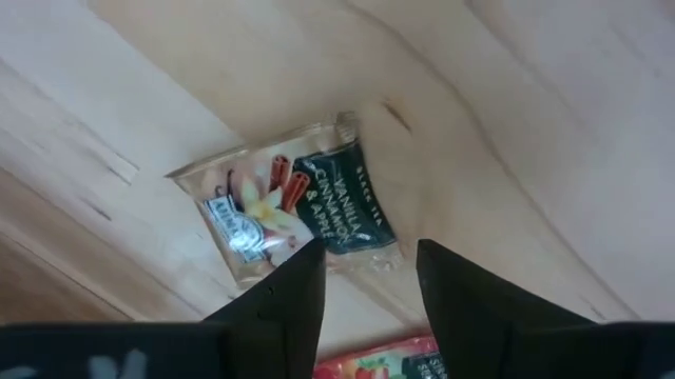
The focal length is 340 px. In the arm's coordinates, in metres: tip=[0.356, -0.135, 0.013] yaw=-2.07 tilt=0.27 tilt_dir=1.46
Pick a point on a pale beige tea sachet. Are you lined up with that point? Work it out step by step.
Pale beige tea sachet: at (290, 206)
Spot straight below the gripper: (380, 218)
Gap right in the image ≈ -0.032 m
Gap up in the image ≈ 0.003 m
Image right, in the arm's axes = (cos(yaw), sin(yaw)) = (cos(-2.07), sin(-2.07)) = (-0.479, -0.878)
Image up, in the arm's axes = (-sin(yaw), cos(yaw)) = (0.878, -0.479)
Move = gap right · image right + gap up · image up = -0.032 · (-0.479, -0.878) + 0.003 · (0.878, -0.479) = (0.018, 0.027) m
Target = tip + move = (0.356, -0.135) + (0.018, 0.027) = (0.374, -0.108) m
Length of the move = √(0.018² + 0.027²) = 0.032 m
Lined up (within 0.02 m)? 0.032 ≥ 0.02, so no
